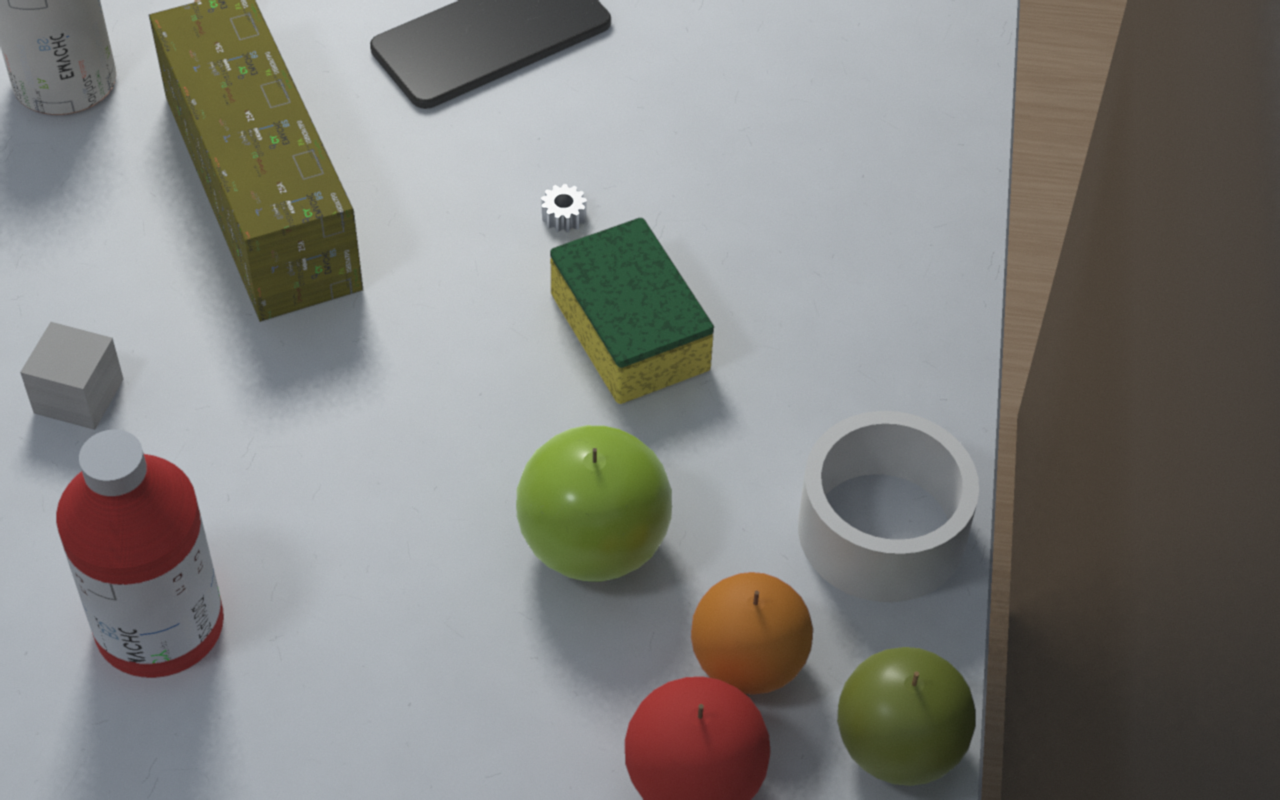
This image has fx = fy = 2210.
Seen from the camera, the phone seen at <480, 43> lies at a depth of 4.7 ft.
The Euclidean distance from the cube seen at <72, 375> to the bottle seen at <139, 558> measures 0.6 ft.
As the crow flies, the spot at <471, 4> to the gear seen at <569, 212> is 0.7 ft.
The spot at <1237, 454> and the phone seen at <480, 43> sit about 1.9 ft from each other.
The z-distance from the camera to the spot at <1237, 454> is 3.6 ft.
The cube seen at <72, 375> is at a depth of 4.0 ft.
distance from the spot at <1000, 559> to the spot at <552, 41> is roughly 2.7 ft
